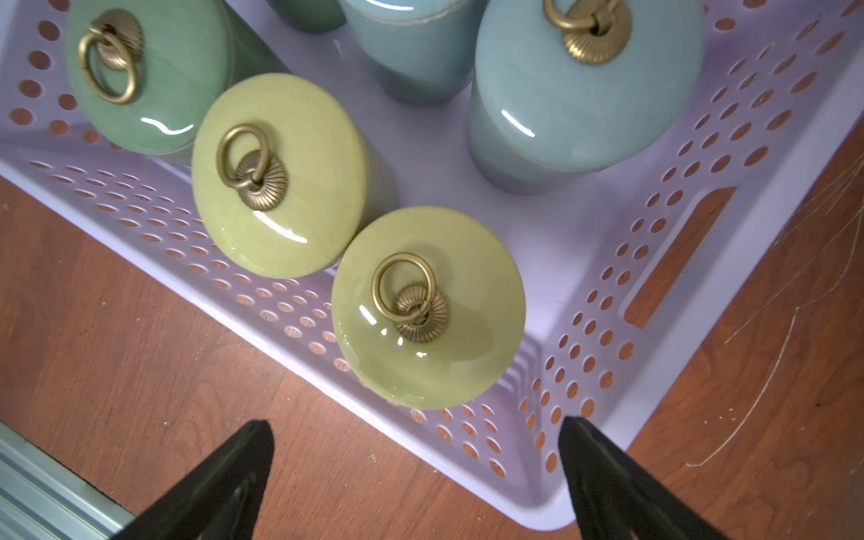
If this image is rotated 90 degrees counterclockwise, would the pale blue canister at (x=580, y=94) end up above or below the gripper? Above.
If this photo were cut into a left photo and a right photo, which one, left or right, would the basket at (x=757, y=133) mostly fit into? Right.
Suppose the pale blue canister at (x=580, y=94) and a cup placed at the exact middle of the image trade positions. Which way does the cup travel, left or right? Right.
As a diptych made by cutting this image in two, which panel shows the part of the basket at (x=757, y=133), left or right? Right.
